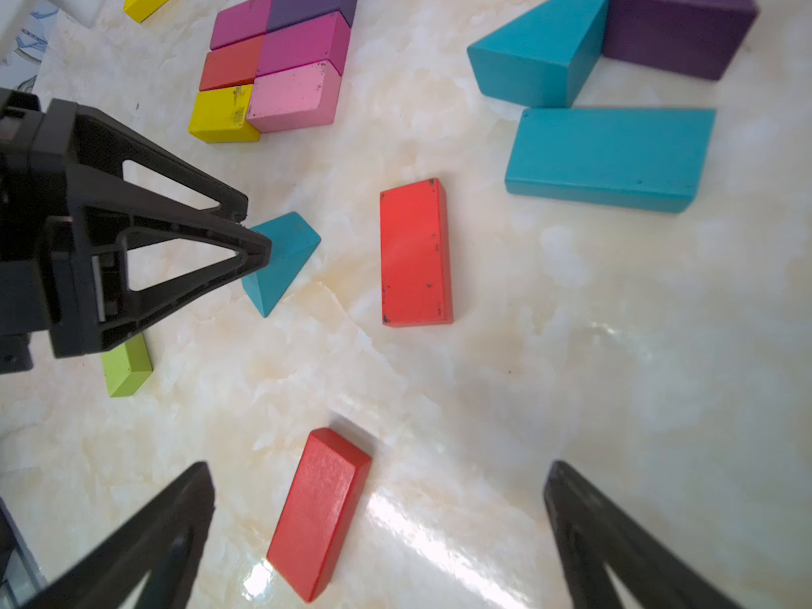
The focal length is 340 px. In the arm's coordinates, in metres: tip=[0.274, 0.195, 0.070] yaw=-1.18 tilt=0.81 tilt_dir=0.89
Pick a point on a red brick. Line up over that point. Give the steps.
Red brick: at (318, 511)
Spot straight below the gripper: (442, 447)
Error right in the image ≈ -0.054 m
Error up in the image ≈ -0.028 m
Image right, in the arm's axes = (cos(yaw), sin(yaw)) = (cos(-1.18), sin(-1.18)) = (0.381, -0.925)
Image up, in the arm's axes = (-sin(yaw), cos(yaw)) = (0.925, 0.381)
Move = error right * image right + error up * image up = -0.054 * (0.381, -0.925) + (-0.028) * (0.925, 0.381) = (-0.046, 0.039) m
New position = tip + move = (0.274, 0.195) + (-0.046, 0.039) = (0.228, 0.234) m
Length of the move = sqrt((-0.046)^2 + 0.039^2) = 0.060 m
Already lined up (within 0.02 m)? 0.060 >= 0.02, so no
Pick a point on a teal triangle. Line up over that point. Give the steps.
Teal triangle: at (286, 258)
Spot straight below the gripper: (442, 447)
Error right in the image ≈ -0.081 m
Error up in the image ≈ 0.087 m
Image right, in the arm's axes = (cos(yaw), sin(yaw)) = (cos(-1.18), sin(-1.18)) = (0.381, -0.925)
Image up, in the arm's axes = (-sin(yaw), cos(yaw)) = (0.925, 0.381)
Move = error right * image right + error up * image up = -0.081 * (0.381, -0.925) + 0.087 * (0.925, 0.381) = (0.050, 0.108) m
New position = tip + move = (0.274, 0.195) + (0.050, 0.108) = (0.324, 0.303) m
Length of the move = sqrt(0.050^2 + 0.108^2) = 0.119 m
Already lined up (within 0.02 m)? 0.119 >= 0.02, so no
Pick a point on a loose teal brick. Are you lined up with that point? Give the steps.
Loose teal brick: at (603, 158)
Spot straight below the gripper: (442, 447)
Error right in the image ≈ 0.069 m
Error up in the image ≈ 0.100 m
Image right, in the arm's axes = (cos(yaw), sin(yaw)) = (cos(-1.18), sin(-1.18)) = (0.381, -0.925)
Image up, in the arm's axes = (-sin(yaw), cos(yaw)) = (0.925, 0.381)
Move = error right * image right + error up * image up = 0.069 * (0.381, -0.925) + 0.100 * (0.925, 0.381) = (0.119, -0.026) m
New position = tip + move = (0.274, 0.195) + (0.119, -0.026) = (0.393, 0.169) m
Length of the move = sqrt(0.119^2 + (-0.026)^2) = 0.122 m
Lined up (within 0.02 m)? 0.122 >= 0.02, so no
